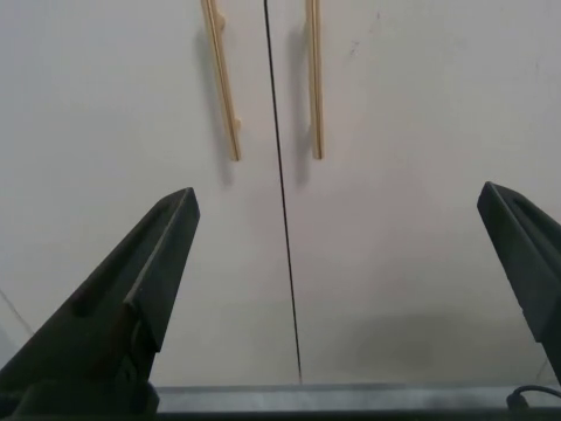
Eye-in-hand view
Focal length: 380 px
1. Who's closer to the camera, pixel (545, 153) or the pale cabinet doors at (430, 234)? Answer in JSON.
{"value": "pixel (545, 153)"}
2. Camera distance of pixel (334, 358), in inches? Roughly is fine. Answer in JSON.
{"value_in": 24}
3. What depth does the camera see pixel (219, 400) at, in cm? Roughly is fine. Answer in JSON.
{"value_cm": 78}
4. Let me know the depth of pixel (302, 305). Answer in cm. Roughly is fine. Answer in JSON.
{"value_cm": 53}
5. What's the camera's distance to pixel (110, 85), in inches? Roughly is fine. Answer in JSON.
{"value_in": 14}
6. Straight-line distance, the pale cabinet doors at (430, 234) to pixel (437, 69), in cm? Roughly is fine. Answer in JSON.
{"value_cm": 20}
